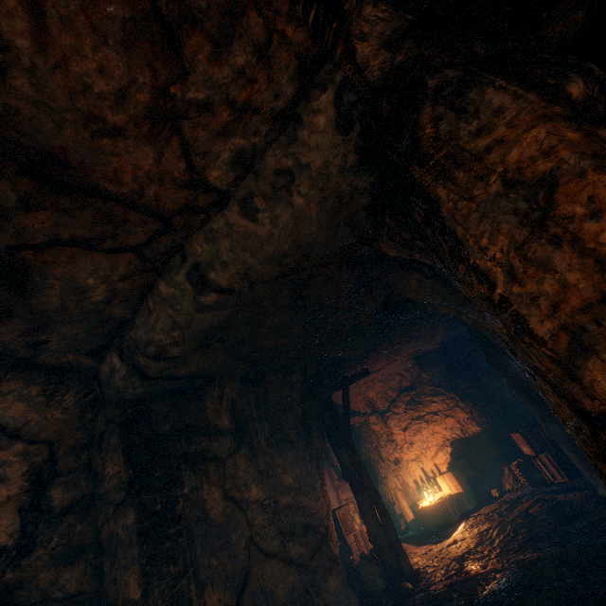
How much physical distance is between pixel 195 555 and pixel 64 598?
1.84m

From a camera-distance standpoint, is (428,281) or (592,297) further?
(428,281)

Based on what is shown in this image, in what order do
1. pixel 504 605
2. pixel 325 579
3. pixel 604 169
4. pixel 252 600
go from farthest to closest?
pixel 325 579 > pixel 252 600 > pixel 504 605 > pixel 604 169

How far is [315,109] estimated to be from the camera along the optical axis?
3.10 meters

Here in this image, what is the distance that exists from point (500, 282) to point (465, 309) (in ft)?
11.2

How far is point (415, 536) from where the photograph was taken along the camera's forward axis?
29.4 ft

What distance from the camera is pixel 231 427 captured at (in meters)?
5.95

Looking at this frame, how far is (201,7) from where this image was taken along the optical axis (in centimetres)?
236

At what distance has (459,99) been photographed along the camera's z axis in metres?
2.14

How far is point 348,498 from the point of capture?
1205 cm

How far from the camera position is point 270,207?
11.6ft

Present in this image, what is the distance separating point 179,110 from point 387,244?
2.71m

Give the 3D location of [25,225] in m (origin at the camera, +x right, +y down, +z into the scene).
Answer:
(-2.86, -0.79, 3.12)

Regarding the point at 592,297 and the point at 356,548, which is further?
the point at 356,548

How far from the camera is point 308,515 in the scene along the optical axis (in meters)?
6.01

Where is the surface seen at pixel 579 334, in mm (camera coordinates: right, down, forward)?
(1505, 172, 1646)

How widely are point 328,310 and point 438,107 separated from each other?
371cm

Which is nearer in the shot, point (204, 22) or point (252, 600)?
point (204, 22)

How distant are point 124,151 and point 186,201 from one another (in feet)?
2.51

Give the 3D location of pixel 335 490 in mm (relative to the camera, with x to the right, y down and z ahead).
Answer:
(1313, 7517, 12180)

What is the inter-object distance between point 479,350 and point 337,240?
902 centimetres

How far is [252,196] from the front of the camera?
3568mm

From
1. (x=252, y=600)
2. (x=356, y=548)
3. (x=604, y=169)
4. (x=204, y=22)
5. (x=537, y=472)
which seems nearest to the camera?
(x=604, y=169)
